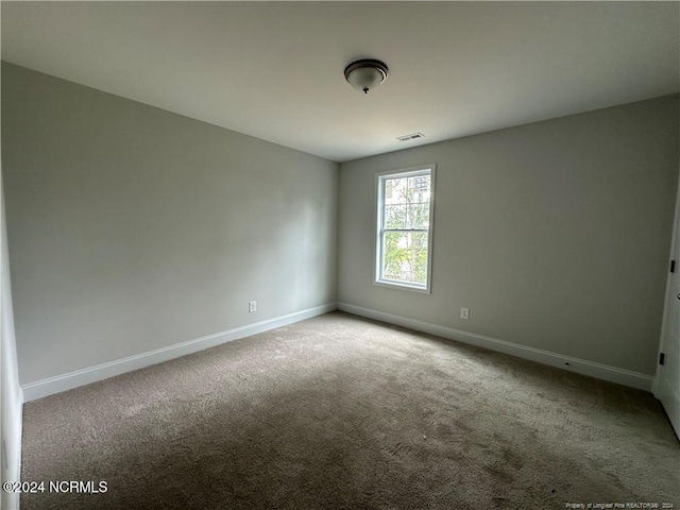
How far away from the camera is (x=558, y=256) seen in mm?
2805

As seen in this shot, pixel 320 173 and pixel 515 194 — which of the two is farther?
pixel 320 173

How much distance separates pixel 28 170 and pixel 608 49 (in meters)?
4.06

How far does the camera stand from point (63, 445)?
172 cm

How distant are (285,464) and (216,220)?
249cm

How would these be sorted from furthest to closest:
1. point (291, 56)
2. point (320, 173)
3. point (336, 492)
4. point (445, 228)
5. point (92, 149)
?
point (320, 173) > point (445, 228) > point (92, 149) > point (291, 56) > point (336, 492)

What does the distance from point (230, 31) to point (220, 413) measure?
2.52 m

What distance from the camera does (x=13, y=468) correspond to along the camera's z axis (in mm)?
1375

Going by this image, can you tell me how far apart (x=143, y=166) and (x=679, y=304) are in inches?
178

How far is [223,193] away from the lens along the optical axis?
323cm

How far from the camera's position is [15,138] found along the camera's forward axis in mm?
2033

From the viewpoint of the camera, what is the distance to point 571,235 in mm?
2730

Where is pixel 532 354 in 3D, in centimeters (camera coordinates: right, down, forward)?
(204, 105, 297)

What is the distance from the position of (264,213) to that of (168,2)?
234cm

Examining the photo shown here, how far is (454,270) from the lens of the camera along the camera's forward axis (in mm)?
3523

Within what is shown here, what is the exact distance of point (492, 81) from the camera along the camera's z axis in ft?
7.00

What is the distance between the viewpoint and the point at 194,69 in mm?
2053

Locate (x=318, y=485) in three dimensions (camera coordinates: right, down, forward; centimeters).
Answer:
(-11, 121, 148)

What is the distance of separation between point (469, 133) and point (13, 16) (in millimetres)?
3703

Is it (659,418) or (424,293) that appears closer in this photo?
(659,418)

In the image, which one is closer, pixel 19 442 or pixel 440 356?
pixel 19 442

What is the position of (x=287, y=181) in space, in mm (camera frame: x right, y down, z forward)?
(-735, -1032, 3924)

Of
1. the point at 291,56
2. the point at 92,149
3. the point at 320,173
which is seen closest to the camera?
the point at 291,56
